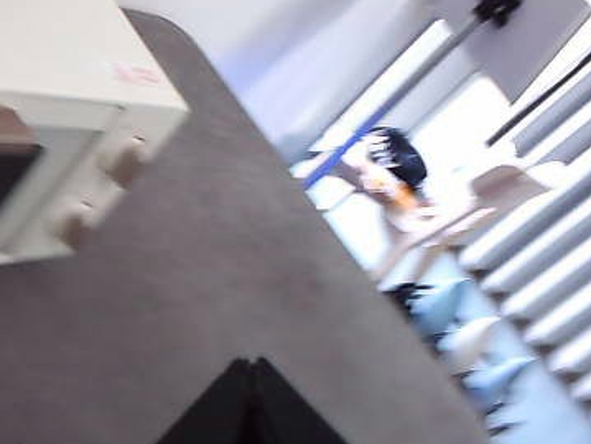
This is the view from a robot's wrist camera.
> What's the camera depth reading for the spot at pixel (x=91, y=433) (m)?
0.546
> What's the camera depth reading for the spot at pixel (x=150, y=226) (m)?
0.768
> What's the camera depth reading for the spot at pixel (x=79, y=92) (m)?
0.451
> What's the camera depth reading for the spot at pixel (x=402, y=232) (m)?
2.051
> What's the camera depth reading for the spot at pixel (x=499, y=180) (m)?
1.905
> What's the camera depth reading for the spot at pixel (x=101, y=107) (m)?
0.468
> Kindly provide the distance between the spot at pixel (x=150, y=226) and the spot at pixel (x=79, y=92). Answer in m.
0.328
